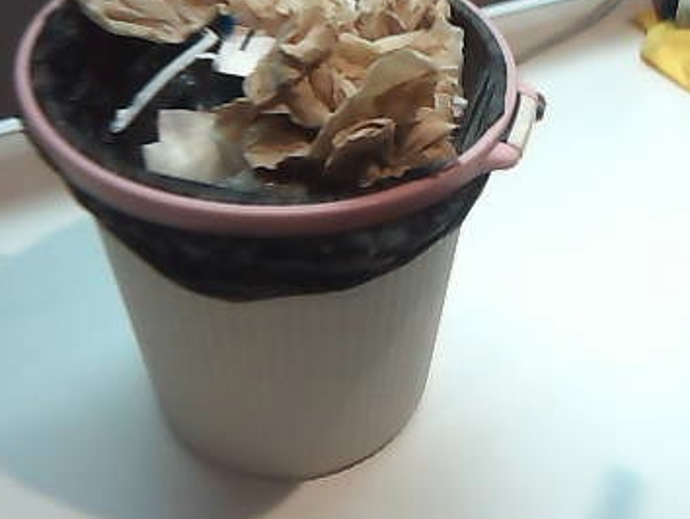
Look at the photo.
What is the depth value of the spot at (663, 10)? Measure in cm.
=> 100.2 centimeters
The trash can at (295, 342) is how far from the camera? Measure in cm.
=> 46.8 centimeters
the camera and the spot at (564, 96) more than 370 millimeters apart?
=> Yes
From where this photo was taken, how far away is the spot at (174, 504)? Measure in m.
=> 0.576 meters
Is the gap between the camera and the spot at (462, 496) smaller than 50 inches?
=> Yes
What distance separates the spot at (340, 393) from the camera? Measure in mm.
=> 515 millimeters
